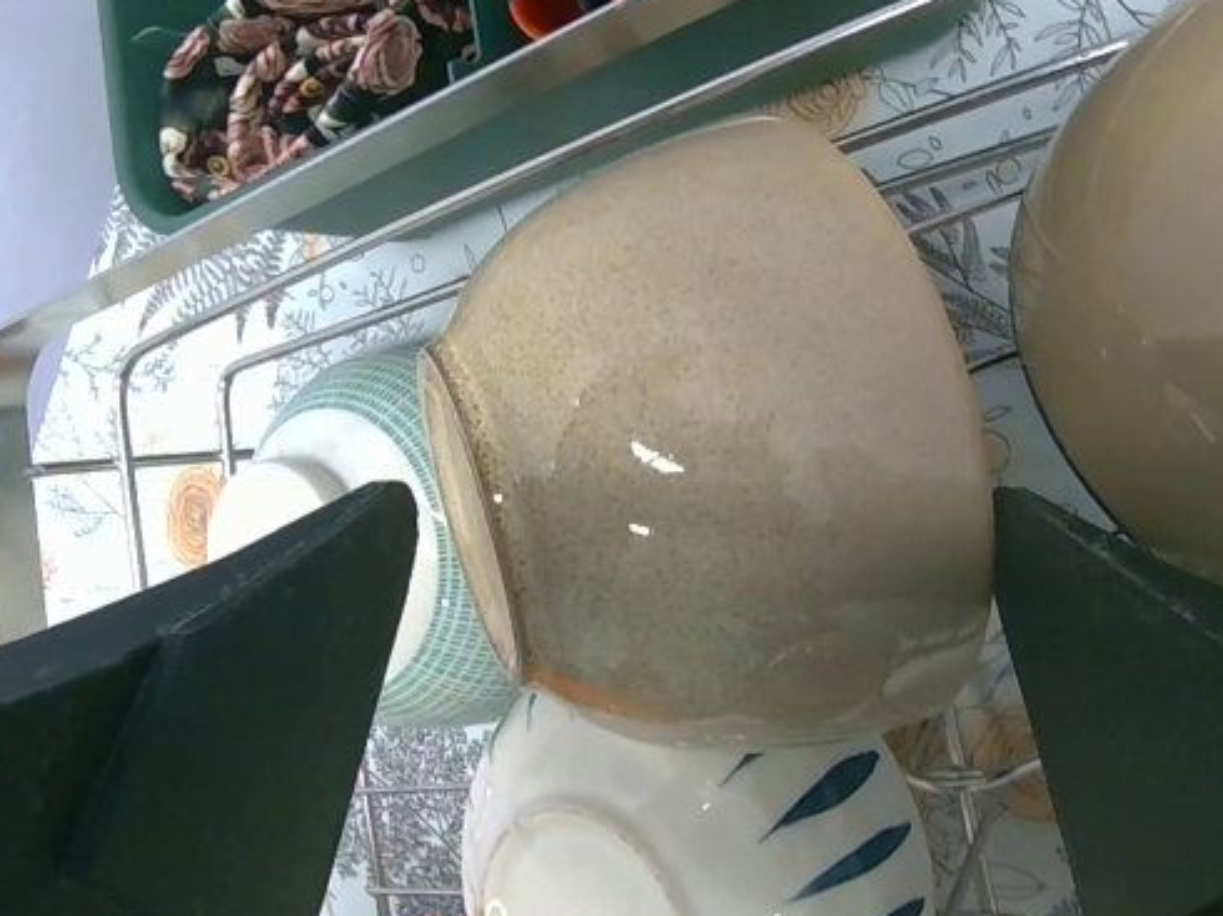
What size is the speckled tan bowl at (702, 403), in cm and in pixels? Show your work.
Physical size ~ 9.4 cm
Opposite edges: (613, 165), (805, 741)
Size in pixels = sqrt((805 - 613)**2 + (741 - 165)**2) = 607 px
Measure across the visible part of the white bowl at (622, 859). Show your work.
Physical size ~ 10.1 cm
Opposite edges: (462, 837), (922, 837)
Size in pixels = 922 - 462 = 460 px
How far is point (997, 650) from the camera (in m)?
0.23
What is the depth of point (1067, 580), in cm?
11.8
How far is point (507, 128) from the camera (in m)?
0.23
